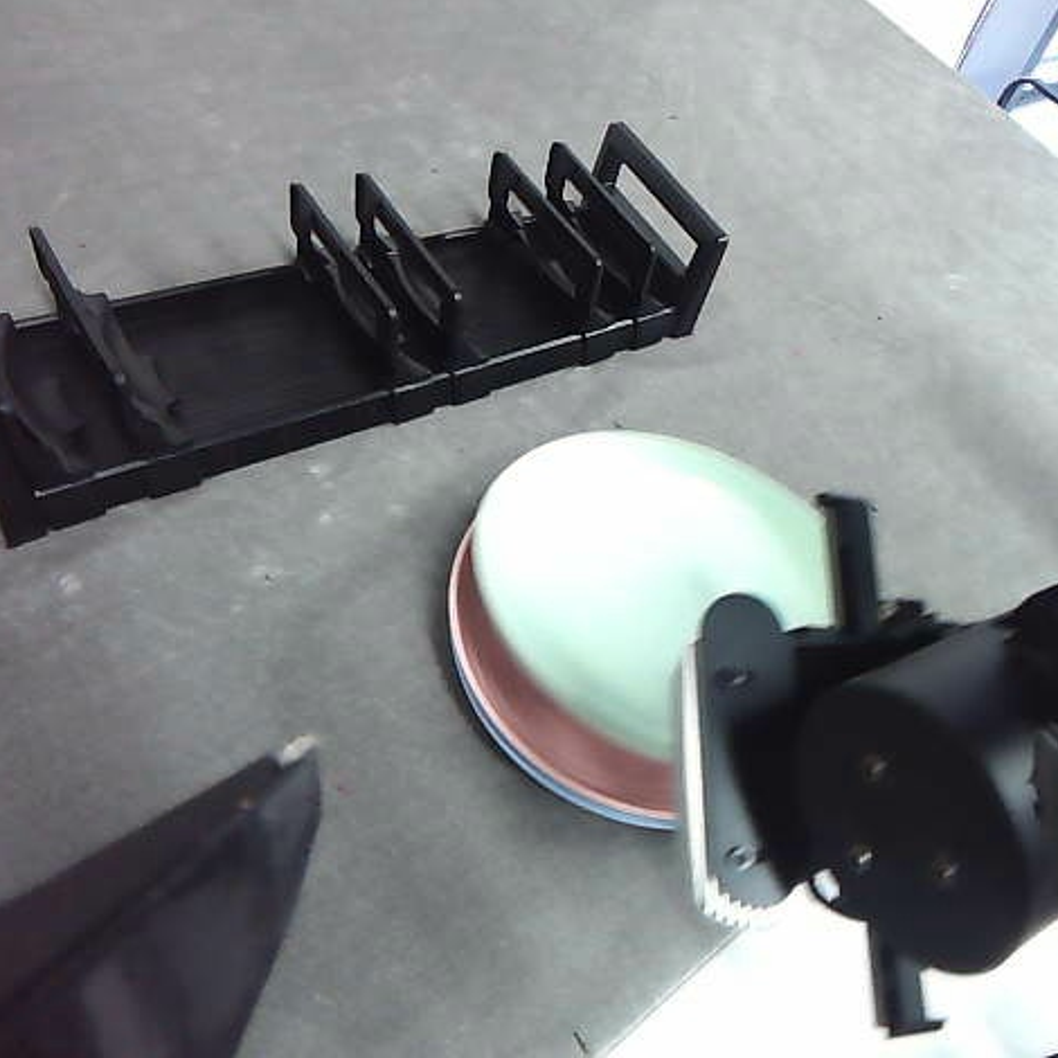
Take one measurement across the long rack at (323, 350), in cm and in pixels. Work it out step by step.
Actual size ≈ 13.1 cm
Edge pixels: (296, 185), (371, 426)
Apparent size = √((371 − 296)² + (426 − 185)²) = 252 px
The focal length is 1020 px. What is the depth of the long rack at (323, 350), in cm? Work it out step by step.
Depth = focal length × actual size ÷ apparent size = 1020 × 13.1 ÷ 252 = 53.0 cm
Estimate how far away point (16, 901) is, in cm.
8.6
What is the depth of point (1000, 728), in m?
0.204
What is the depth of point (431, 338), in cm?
57.1
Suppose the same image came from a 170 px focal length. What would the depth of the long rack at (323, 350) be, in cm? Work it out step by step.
Depth = focal length × actual size ÷ apparent size = 170 × 13.1 ÷ 252 = 8.8 cm
